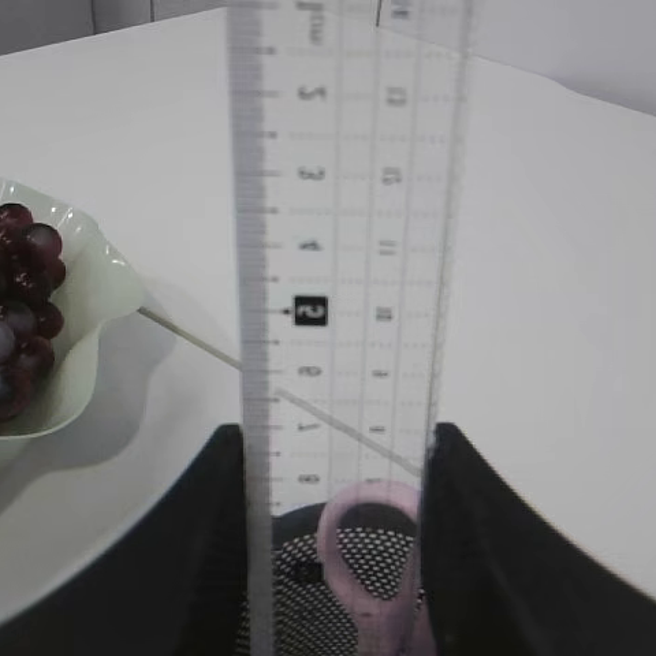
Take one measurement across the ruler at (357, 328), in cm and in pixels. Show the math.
Real size ≈ 3.1 cm
Opposite edges: (241, 328), (442, 328)
Size in the image = 442 − 241 = 201 px
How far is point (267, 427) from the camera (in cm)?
10.9
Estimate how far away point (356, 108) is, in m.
0.091
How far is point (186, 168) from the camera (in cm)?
51.5
